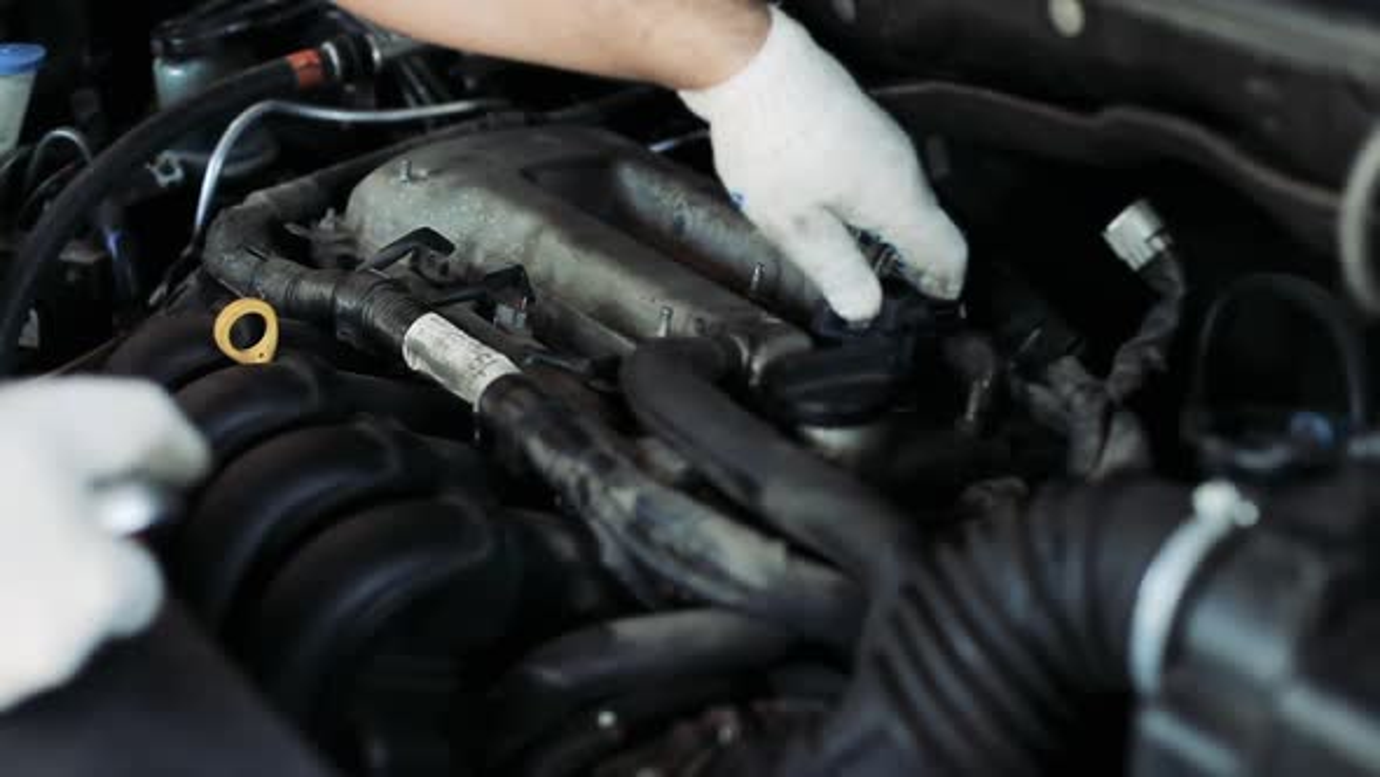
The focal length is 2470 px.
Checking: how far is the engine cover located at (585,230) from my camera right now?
145.1 cm
